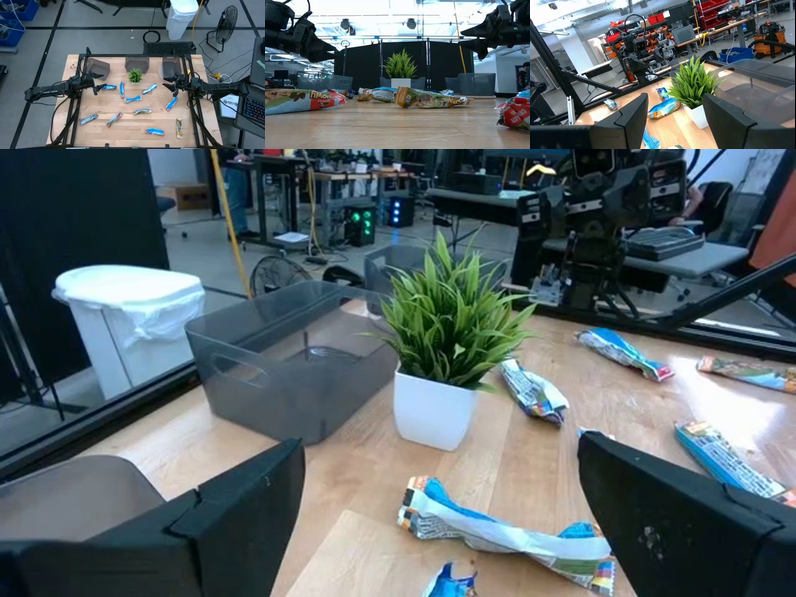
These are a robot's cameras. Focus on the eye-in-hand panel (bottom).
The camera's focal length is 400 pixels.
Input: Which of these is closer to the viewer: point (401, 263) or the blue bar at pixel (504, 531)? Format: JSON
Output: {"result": "blue bar at pixel (504, 531)"}
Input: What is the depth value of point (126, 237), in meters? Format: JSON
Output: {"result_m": 1.895}
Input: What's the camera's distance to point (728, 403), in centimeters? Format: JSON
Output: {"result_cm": 46.8}
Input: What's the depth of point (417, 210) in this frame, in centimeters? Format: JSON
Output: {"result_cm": 611.7}
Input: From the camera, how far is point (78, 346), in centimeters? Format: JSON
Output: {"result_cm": 177.0}
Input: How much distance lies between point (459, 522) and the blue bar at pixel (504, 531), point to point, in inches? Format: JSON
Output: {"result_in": 1.1}
